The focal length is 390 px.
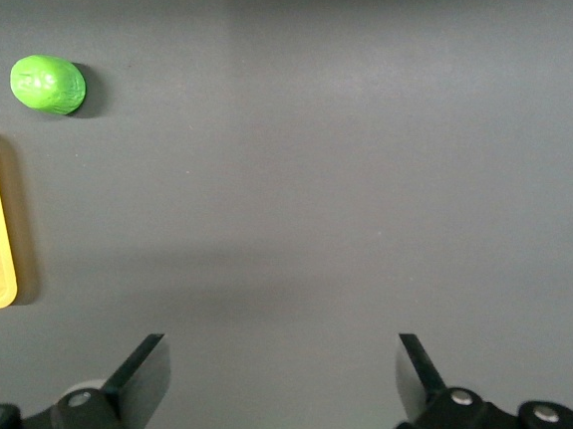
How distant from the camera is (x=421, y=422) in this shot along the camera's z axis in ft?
0.308

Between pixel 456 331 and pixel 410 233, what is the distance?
6.93 inches

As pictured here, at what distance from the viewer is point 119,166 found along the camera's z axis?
56.5 centimetres

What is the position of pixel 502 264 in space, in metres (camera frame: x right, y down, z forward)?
(0.321, 0.074, 0.559)

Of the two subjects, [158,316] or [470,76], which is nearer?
[470,76]

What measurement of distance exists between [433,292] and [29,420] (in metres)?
0.552

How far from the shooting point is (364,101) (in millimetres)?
526

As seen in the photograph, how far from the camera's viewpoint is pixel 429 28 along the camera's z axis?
1.649 feet

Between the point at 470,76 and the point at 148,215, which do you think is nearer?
the point at 470,76

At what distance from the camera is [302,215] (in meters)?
0.563

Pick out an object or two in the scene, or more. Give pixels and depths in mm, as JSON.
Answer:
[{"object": "apple", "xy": [47, 84], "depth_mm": 489}]

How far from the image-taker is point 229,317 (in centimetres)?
60.1

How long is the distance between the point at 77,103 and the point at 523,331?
734 millimetres

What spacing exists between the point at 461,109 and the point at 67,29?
553mm

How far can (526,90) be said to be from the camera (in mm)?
509

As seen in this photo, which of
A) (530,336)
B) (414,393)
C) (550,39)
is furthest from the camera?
(530,336)

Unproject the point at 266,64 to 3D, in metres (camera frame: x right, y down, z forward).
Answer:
(-0.027, -0.205, 0.525)

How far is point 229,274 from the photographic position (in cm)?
58.7
